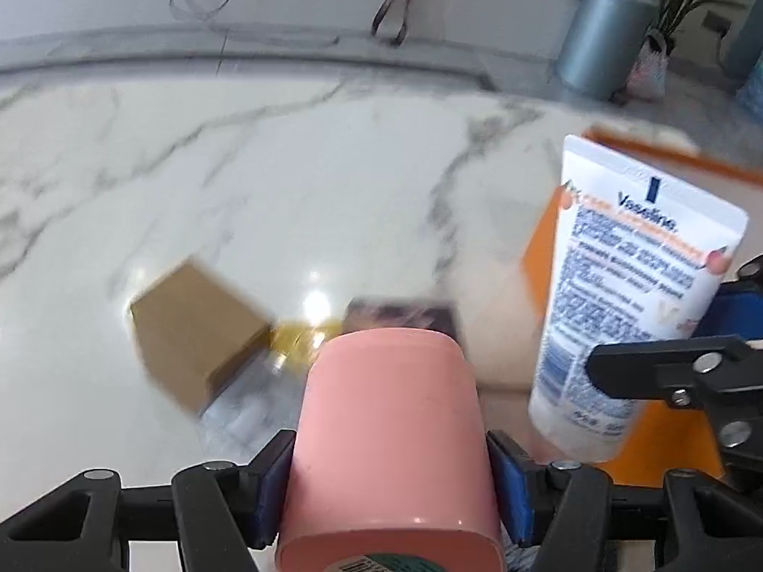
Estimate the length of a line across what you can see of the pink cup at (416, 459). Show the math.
Actual size ≈ 4.3 cm
Edges: (292, 461), (488, 459)
Size in the image = √((488 - 292)² + (461 - 459)²) = 196 px
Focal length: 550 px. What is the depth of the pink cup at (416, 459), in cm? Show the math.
Depth = focal length × actual size / size in the image = 550 × 4.3 / 196 = 12.1 cm
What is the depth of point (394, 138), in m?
0.455
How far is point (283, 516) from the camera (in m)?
0.105
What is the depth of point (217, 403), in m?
0.222
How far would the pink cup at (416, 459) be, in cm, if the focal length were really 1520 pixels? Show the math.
Depth = focal length × actual size / size in the image = 1520 × 4.3 / 196 = 33.3 cm
